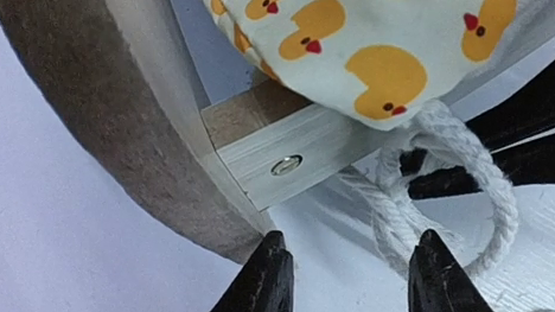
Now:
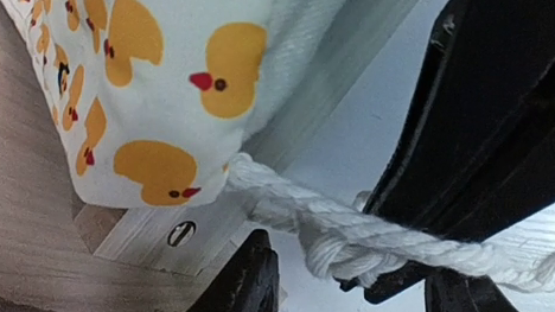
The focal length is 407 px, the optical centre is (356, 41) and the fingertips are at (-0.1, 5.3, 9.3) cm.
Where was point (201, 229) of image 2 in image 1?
[301, 168]
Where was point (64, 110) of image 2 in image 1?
[252, 1]
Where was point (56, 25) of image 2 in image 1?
out of view
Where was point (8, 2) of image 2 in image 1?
out of view
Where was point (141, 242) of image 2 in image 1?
[257, 158]
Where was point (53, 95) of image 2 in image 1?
out of view
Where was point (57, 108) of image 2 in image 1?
out of view
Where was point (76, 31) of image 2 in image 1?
out of view
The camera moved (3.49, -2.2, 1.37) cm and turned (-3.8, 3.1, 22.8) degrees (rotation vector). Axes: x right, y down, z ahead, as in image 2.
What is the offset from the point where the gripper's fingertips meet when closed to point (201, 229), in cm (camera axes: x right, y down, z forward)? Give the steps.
In image 1: (301, 168)
Lens distortion: too large to triangulate
Depth by eye ≈ 9.8 cm
Right of the camera ≈ -4.3 cm
Down from the camera ≈ 5.2 cm
From the fingertips = (right, down, depth) − fingertips = (-4.3, 5.2, 9.8) − (-0.1, 5.3, 9.3) = (-4.2, -0.1, 0.5) cm
Is that point where the fingertips would close? maybe
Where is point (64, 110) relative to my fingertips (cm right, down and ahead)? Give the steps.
In image 1: (252, 1)
Lens distortion: too large to triangulate
Depth by eye ≈ 7.5 cm
Right of the camera ≈ -6.7 cm
Down from the camera ≈ 1.6 cm
From the fingertips = (right, down, depth) − fingertips = (-6.7, 1.6, 7.5) − (-0.1, 5.3, 9.3) = (-6.6, -3.7, -1.8) cm
Is that point where the fingertips would close? no
